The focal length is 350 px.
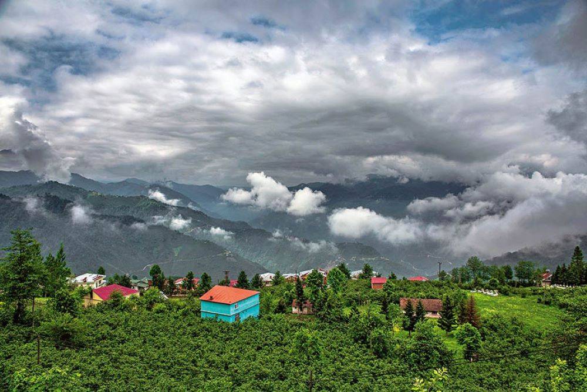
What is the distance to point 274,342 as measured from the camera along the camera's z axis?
38844 mm

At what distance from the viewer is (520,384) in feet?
93.0

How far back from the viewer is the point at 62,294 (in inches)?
1655

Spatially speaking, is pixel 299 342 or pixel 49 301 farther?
pixel 49 301

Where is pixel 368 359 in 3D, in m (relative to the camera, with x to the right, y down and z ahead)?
(7.46, 16.32, 34.84)

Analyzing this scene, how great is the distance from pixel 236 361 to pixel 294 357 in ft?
18.2

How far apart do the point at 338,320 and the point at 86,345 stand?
2977 centimetres

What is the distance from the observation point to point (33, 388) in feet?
62.3

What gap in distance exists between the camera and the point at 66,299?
42.2m

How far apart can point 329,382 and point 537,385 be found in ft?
49.2

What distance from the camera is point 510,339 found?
131ft

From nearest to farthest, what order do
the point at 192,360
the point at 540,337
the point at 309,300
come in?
the point at 192,360
the point at 540,337
the point at 309,300

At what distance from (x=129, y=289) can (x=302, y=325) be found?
4254 cm

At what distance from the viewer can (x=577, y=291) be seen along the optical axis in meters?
60.5

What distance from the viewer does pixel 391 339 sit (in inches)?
1502

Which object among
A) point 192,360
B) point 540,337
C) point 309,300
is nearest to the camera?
point 192,360

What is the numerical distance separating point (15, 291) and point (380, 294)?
2087 inches

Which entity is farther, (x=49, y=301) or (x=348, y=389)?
(x=49, y=301)

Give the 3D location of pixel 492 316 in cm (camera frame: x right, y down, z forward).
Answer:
(2772, 1674, 4866)

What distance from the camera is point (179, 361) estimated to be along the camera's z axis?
3231 cm

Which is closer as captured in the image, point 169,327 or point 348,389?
point 348,389

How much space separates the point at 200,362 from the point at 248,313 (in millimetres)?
18056

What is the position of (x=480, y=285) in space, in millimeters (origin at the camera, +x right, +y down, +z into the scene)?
(41762, 19930, 78125)
